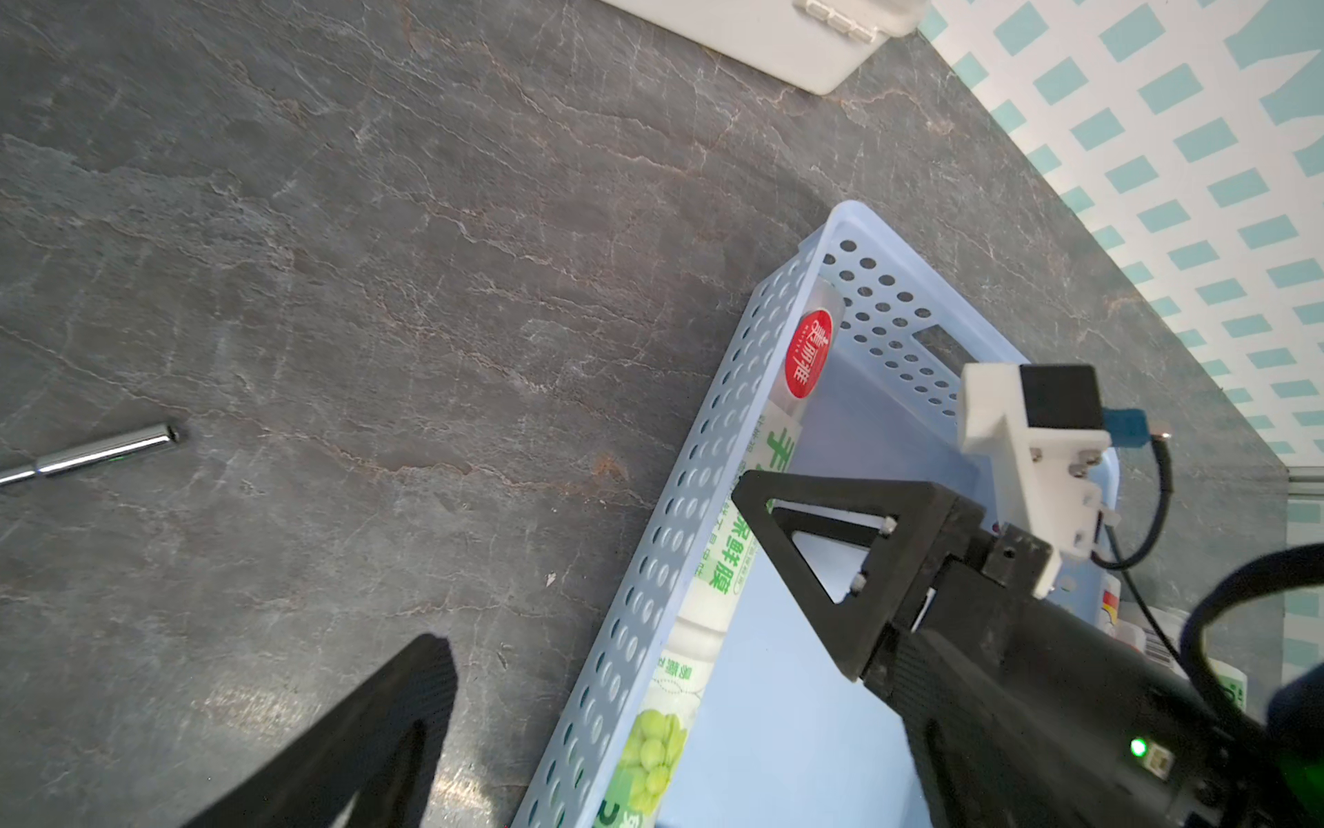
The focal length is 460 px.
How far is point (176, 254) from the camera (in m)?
0.192
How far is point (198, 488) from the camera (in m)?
0.185
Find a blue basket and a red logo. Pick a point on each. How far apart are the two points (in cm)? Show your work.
Blue basket: pixel (829, 766), depth ≈ 27.5 cm
Red logo: pixel (807, 355), depth ≈ 24.9 cm
Difference across the image ≈ 22.8 cm
Depth difference = 27.5 - 24.9 = 2.6 cm
Distance = sqrt(difference across the image^2 + depth difference^2) = sqrt(22.8^2 + 2.6^2) = 22.9 cm
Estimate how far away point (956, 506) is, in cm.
15.6
